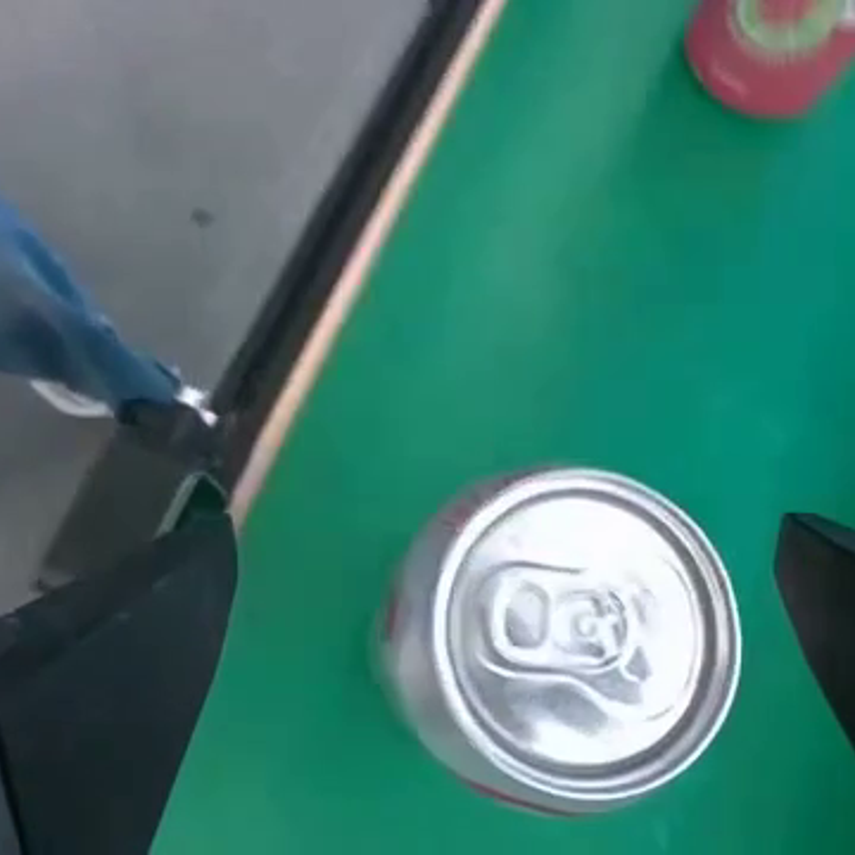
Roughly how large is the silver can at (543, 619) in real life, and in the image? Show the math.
Real span ≈ 5.8 cm
Edge pixels: (439, 515), (687, 763)
Apparent span = √((687 − 439)² + (763 − 515)²) = 351 px
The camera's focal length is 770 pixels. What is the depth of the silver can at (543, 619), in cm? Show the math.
Distance from the camera = focal length × real span ÷ apparent span = 770 × 5.8 ÷ 351 = 12.7 cm
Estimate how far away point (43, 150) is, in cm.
115.4
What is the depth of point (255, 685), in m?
0.234
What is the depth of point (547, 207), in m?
0.301
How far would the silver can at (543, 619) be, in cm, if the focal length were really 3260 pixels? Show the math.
Distance from the camera = focal length × real span ÷ apparent span = 3260 × 5.8 ÷ 351 = 53.9 cm
